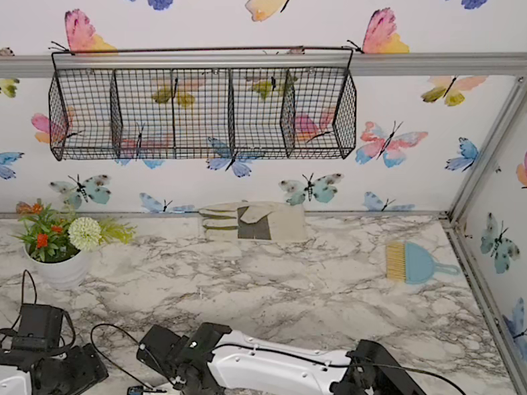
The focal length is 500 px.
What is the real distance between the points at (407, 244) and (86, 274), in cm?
73.7
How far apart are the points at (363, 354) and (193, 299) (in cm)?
56.2
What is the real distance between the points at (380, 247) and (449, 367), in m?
0.315
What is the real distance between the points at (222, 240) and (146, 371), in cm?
37.8
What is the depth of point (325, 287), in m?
1.103
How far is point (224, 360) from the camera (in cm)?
63.3
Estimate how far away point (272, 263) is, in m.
1.151
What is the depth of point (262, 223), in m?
1.217
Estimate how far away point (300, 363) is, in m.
0.576
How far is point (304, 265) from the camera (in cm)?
114.1
